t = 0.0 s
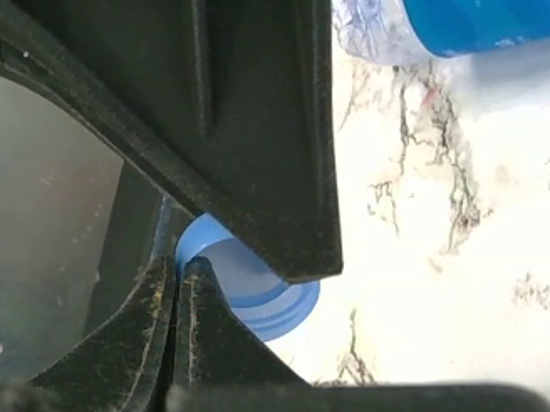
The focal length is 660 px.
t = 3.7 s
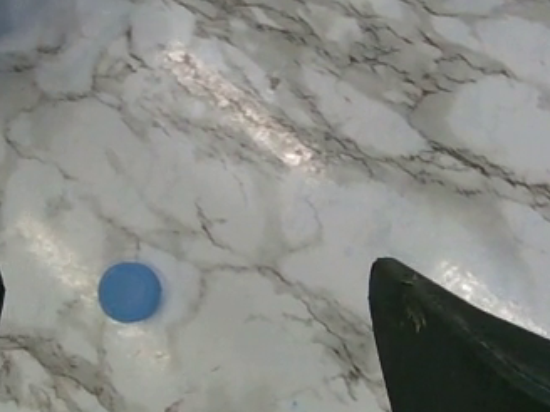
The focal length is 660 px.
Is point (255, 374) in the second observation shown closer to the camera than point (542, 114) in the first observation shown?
no
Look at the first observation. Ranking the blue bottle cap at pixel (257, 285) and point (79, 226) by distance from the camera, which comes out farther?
point (79, 226)
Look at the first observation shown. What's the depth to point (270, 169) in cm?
11.8 centimetres
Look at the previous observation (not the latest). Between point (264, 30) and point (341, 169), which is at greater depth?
point (341, 169)
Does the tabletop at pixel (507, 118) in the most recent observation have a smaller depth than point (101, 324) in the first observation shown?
yes
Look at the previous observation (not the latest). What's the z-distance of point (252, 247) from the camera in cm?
12.2 centimetres
